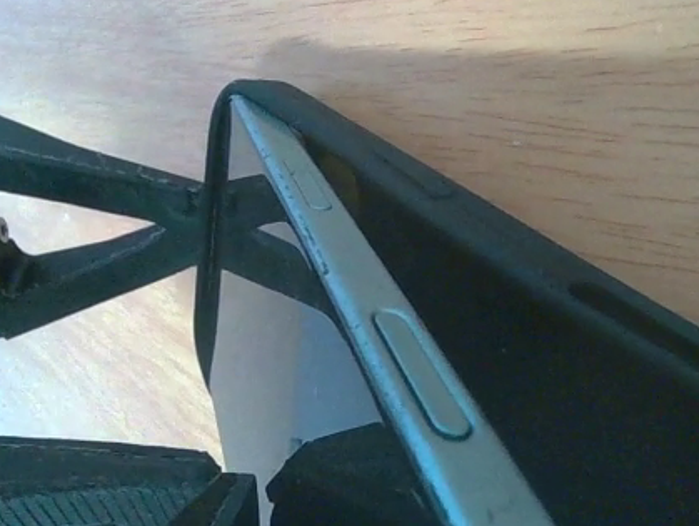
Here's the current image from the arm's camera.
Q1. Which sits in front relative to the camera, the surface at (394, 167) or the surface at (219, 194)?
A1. the surface at (394, 167)

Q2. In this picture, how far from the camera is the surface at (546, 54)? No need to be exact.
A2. 9 cm

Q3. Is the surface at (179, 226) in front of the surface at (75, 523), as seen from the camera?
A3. no

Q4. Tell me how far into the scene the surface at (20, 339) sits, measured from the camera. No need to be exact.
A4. 37 cm

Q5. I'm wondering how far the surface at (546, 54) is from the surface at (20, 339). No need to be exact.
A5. 36 cm

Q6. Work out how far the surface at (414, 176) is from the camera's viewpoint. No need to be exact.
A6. 10 cm

